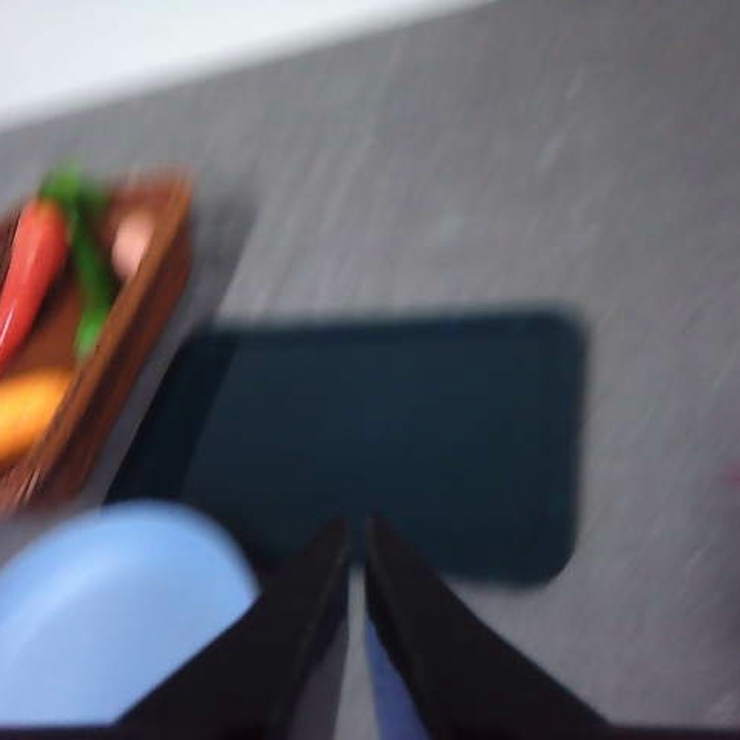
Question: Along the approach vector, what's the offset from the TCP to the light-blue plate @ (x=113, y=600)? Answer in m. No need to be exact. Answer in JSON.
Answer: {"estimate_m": 0.20}

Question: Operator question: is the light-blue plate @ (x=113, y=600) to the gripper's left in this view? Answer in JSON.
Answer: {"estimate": true}

